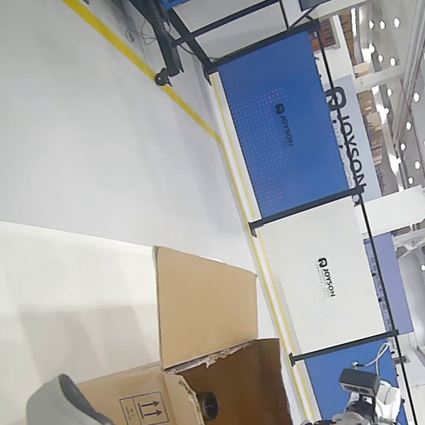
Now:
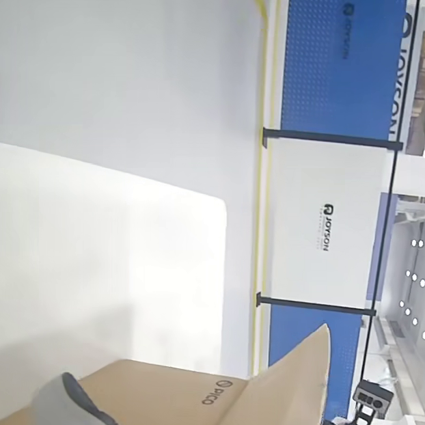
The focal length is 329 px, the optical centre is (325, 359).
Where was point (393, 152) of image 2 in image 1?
[357, 196]
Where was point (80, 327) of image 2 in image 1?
[151, 330]
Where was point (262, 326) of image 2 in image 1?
[303, 383]
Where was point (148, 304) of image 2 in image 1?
hidden
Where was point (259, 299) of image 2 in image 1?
[292, 359]
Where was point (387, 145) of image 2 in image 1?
[350, 192]
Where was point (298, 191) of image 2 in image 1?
[298, 258]
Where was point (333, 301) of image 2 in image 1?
[355, 337]
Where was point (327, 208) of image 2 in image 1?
[321, 261]
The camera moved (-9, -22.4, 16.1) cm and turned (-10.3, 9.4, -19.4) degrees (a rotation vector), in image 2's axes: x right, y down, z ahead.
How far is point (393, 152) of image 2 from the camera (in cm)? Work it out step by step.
Same point in image 1: (357, 196)
Lens distortion: too large to triangulate
Depth by eye ~ 257.2 cm
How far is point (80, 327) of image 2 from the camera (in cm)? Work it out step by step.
Same point in image 1: (151, 330)
Lens distortion: too large to triangulate
Depth by eye ~ 32.1 cm
